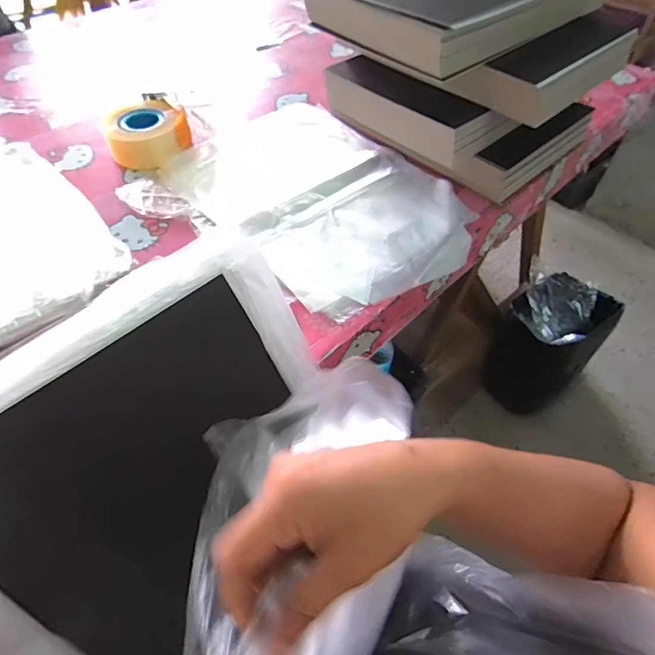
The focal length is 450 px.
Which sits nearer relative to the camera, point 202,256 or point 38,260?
point 202,256

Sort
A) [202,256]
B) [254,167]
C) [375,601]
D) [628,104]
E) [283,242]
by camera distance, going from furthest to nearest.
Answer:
[628,104] > [254,167] > [283,242] > [202,256] > [375,601]

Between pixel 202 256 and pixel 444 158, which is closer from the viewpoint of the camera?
pixel 202 256

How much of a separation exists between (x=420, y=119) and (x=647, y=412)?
1383mm

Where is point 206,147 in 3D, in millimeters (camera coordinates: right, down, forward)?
(-204, -304, 753)

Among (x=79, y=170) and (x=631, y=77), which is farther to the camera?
(x=631, y=77)

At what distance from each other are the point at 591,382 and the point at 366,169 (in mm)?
1108

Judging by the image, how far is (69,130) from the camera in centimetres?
81.3

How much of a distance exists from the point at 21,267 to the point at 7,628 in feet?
1.321

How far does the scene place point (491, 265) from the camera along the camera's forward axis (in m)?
1.753

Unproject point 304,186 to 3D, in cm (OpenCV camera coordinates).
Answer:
(-3.7, -22.2, 70.1)

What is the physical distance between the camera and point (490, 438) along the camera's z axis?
54.13 inches

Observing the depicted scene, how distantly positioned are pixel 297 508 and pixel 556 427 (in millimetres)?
1362

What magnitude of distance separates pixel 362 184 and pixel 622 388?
133.9 centimetres

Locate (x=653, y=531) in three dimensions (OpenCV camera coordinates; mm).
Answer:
(203, 127, 279)

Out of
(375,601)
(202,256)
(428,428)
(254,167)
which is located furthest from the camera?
(428,428)

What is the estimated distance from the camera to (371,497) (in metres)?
0.203

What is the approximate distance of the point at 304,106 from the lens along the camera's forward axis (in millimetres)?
845

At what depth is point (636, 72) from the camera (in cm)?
89.8

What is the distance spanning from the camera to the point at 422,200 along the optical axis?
2.211 feet

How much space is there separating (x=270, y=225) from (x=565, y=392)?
45.66 inches

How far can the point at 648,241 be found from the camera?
6.594 feet

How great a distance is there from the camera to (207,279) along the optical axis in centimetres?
37.1
